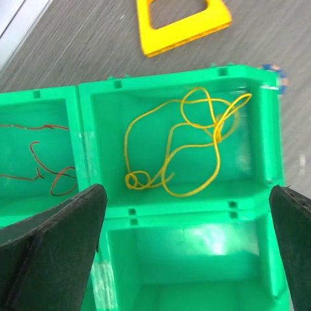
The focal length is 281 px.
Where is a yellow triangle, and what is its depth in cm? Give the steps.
Position in the image: (179, 38)
Opposite edges: (139, 28), (223, 28)
Size in the image = 223 - 139 = 84 px
Physical size: about 8.9 cm
Distance = focal length * physical size / size in the image = 281 * 8.9 / 84 = 29.8 cm
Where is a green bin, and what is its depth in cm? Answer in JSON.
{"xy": [82, 136], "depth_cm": 24.2}
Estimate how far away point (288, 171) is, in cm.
31.6
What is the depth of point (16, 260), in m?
0.071
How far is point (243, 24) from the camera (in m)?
0.298
